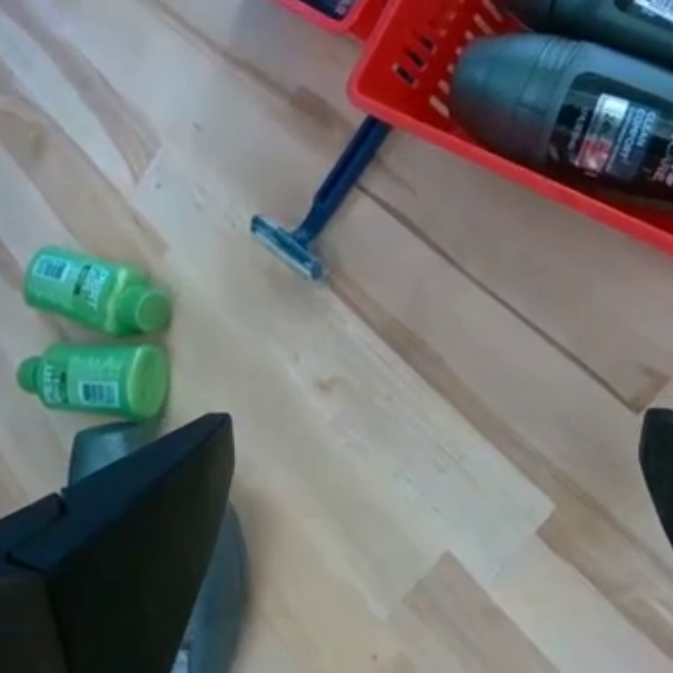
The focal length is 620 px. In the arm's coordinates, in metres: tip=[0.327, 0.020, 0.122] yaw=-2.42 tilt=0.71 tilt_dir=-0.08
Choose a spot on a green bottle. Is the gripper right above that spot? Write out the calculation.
Green bottle: pixel (81, 286)
Spot straight below the gripper: (612, 436)
Offset right in the image ≈ -0.256 m
Offset up in the image ≈ 0.075 m
Image right, in the arm's axes = (cos(yaw), sin(yaw)) = (cos(-2.42), sin(-2.42)) = (-0.751, -0.661)
Image up, in the arm's axes = (-sin(yaw), cos(yaw)) = (0.661, -0.751)
Move = offset right × image right + offset up × image up = -0.256 × (-0.751, -0.661) + 0.075 × (0.661, -0.751) = (0.242, 0.113) m
Goal = tip + move = (0.327, 0.020) + (0.242, 0.113) = (0.569, 0.133) m
Length of the move = √(0.242² + 0.113²) = 0.267 m
Lined up (within 0.02 m)? 0.267 ≥ 0.02, so no
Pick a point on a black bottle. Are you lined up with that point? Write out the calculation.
Black bottle: pixel (622, 130)
Spot straight below the gripper: (612, 436)
Offset right in the image ≈ 0.014 m
Offset up in the image ≈ 0.095 m
Image right, in the arm's axes = (cos(yaw), sin(yaw)) = (cos(-2.42), sin(-2.42)) = (-0.751, -0.661)
Image up, in the arm's axes = (-sin(yaw), cos(yaw)) = (0.661, -0.751)
Move = offset right × image right + offset up × image up = 0.014 × (-0.751, -0.661) + 0.095 × (0.661, -0.751) = (0.052, -0.081) m
Goal = tip + move = (0.327, 0.020) + (0.052, -0.081) = (0.379, -0.061) m
Length of the move = √(0.052² + (-0.081)²) = 0.096 m
Lined up (within 0.02 m)? 0.096 ≥ 0.02, so no
